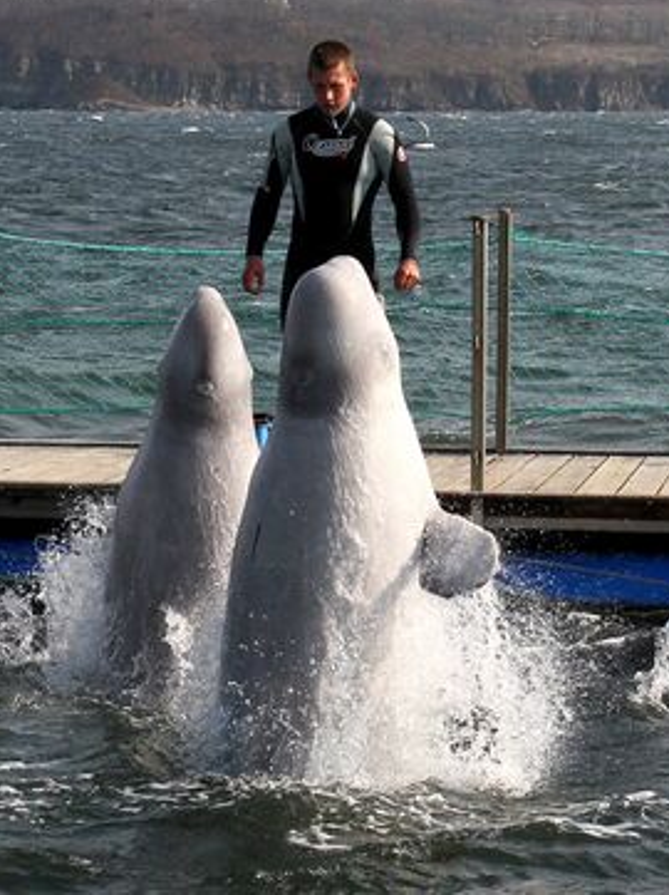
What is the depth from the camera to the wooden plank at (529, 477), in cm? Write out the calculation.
Edges: (491, 463), (568, 463)
Actual span across the view ≈ 40.0 cm
Span in pixels = 568 - 491 = 77 px
Focal length ≈ 2630 px
Depth = focal length * actual span / span in pixels = 2630 * 40.0 / 77 = 1366.2 cm
